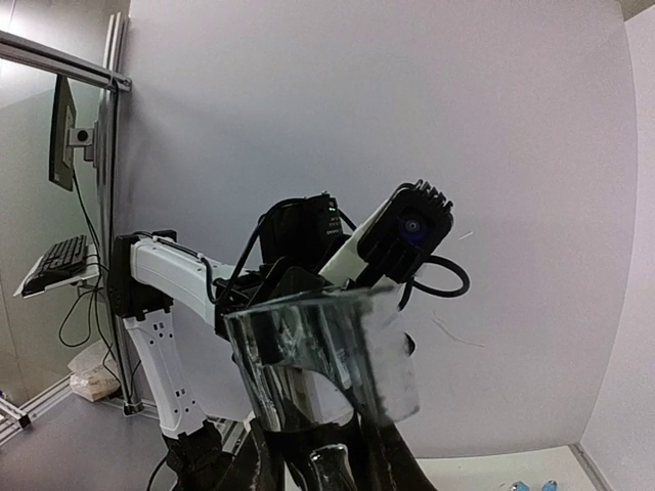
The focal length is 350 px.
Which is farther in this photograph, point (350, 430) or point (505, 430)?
point (505, 430)

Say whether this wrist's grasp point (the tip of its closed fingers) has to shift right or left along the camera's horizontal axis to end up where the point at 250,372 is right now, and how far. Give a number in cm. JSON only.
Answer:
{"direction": "left", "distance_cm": 1.9}

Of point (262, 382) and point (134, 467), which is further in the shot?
point (134, 467)

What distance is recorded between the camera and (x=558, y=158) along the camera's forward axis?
1.680 feet

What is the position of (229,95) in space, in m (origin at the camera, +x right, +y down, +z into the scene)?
(-0.162, -0.269, 0.578)

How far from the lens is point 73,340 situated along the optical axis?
1.167 meters

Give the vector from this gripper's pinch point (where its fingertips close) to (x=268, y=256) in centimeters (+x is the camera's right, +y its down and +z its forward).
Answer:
(-4.8, -4.2, 21.4)

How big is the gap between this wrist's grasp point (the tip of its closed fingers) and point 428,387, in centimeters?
58.9

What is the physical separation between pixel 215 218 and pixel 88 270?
30.4 cm

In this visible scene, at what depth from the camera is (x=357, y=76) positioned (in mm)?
543

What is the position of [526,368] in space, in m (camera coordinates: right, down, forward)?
(0.397, 0.236, 0.574)

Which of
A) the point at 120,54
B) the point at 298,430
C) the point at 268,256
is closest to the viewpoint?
the point at 298,430

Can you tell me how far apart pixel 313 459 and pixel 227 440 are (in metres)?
0.705

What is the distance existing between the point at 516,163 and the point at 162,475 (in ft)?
2.779

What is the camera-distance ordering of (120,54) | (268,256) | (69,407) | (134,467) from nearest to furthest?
(268,256)
(134,467)
(120,54)
(69,407)

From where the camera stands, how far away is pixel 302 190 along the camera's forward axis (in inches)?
23.06

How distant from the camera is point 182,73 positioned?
58.4 centimetres

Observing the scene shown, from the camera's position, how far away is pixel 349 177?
1.876 ft

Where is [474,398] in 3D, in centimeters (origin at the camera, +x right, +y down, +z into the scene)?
(29.8, 29.5, 59.6)

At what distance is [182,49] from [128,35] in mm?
161

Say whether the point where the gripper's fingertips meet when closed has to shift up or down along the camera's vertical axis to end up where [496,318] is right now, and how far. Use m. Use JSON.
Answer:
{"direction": "down", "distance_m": 0.079}

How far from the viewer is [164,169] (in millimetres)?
617

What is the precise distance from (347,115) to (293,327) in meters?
0.538

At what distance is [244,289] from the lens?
0.317 m

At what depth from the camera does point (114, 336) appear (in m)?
0.666

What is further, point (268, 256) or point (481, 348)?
point (481, 348)

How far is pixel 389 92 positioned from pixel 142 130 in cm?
47.1
